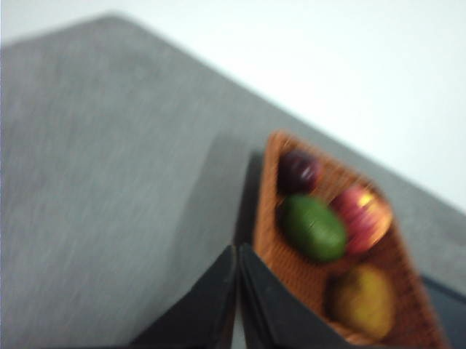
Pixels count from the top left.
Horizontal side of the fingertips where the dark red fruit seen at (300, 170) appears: right
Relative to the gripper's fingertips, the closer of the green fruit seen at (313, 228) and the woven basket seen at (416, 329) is the green fruit.
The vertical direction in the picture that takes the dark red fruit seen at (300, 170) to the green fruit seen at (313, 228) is down.
